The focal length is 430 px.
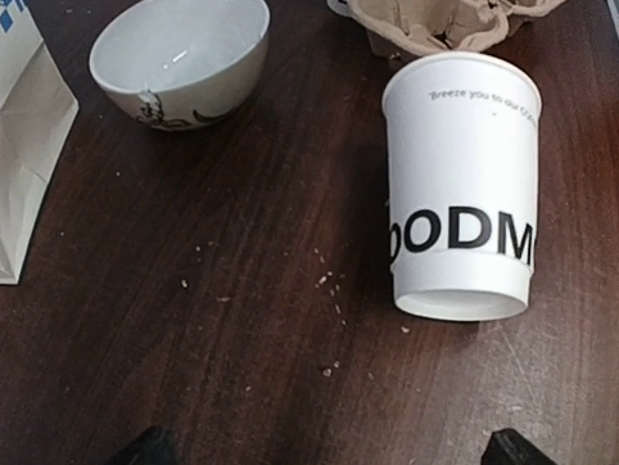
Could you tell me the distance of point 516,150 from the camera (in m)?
0.17

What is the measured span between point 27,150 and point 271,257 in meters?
0.18

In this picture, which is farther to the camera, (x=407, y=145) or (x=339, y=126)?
(x=339, y=126)

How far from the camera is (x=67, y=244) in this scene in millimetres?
245

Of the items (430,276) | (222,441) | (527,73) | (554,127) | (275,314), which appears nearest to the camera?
(430,276)

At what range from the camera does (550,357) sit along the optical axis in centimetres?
19.6

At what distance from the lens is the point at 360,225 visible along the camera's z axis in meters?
0.24

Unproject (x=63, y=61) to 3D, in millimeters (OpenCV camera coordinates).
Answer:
(-232, -160, 340)

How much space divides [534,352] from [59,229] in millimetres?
292

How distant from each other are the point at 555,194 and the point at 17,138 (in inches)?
13.62

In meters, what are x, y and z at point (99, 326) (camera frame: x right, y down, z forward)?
(-0.117, 0.052, 0.218)

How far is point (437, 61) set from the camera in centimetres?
18.3

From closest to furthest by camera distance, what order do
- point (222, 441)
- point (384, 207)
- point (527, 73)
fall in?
point (222, 441)
point (384, 207)
point (527, 73)

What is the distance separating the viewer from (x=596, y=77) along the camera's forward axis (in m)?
0.30

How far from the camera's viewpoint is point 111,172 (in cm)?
27.0

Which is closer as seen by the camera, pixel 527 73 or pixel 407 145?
pixel 407 145

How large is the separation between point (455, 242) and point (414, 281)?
0.92 inches

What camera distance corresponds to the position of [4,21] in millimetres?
198

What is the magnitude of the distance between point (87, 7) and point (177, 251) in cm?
34.1

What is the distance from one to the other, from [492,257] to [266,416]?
0.413 feet

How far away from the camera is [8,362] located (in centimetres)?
20.8

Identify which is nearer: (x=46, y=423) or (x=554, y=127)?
(x=46, y=423)

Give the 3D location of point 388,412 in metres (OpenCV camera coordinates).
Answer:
(0.037, 0.086, 0.190)
